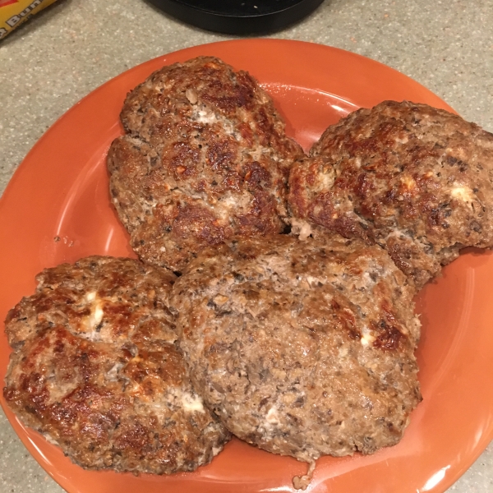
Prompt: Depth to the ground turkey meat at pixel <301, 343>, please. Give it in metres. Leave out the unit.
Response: 0.318

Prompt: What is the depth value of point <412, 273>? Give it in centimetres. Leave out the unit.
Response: 34.4

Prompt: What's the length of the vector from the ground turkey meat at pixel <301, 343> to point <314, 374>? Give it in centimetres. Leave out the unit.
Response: 1.5

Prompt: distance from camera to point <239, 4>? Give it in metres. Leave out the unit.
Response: 0.443

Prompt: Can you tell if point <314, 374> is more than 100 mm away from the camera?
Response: Yep

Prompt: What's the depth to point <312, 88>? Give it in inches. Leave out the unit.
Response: 15.9

